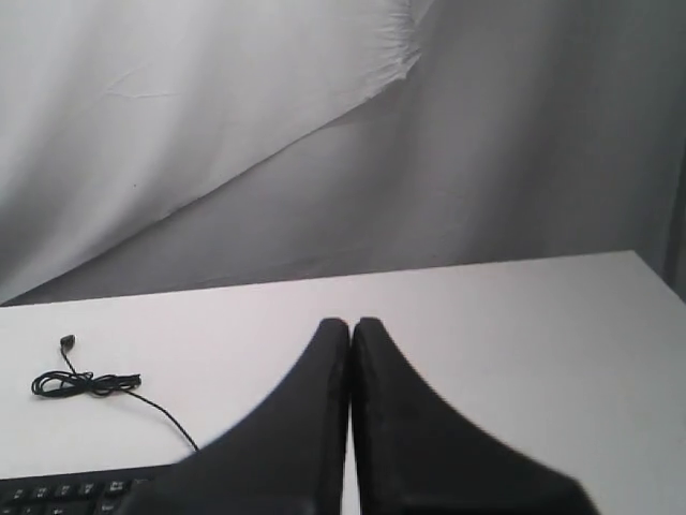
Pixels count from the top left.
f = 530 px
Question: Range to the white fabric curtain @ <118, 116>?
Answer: About 0.87 m.

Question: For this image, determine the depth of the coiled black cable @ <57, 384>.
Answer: About 0.57 m.

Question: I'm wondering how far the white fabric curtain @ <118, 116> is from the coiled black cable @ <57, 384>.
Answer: About 0.47 m.

